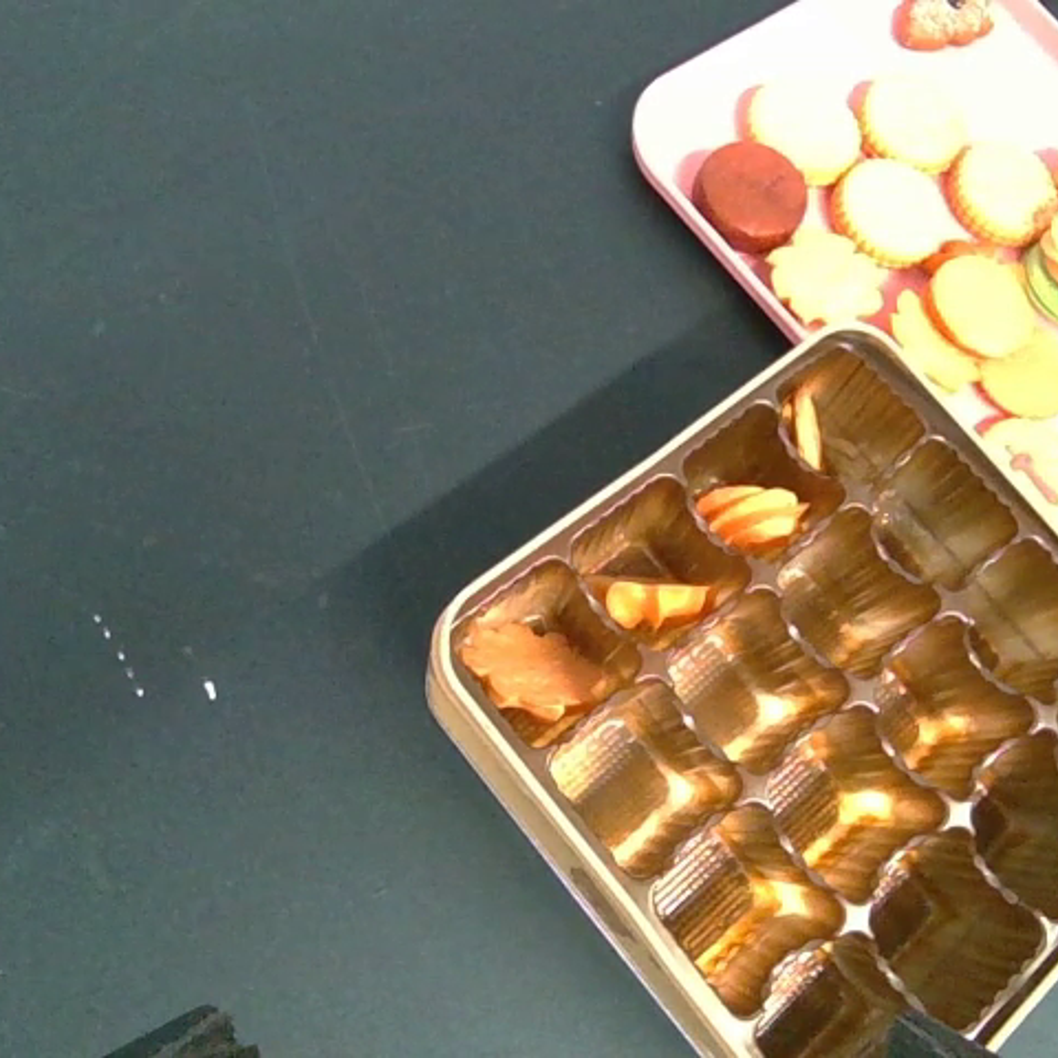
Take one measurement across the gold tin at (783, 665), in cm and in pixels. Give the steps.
Physical size ≈ 17.9 cm
Edges: (626, 474), (1046, 987)
Size in the image = √((1046 - 626)² + (987 - 474)²) = 663 px
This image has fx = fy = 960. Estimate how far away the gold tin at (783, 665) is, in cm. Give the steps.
Depth = focal length × physical size / size in the image = 960 × 17.9 / 663 = 25.9 cm
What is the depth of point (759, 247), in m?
0.363
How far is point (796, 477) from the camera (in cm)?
30.5
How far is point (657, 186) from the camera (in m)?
0.365
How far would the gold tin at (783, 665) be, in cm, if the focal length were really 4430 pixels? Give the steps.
Depth = focal length × physical size / size in the image = 4430 × 17.9 / 663 = 119.6 cm
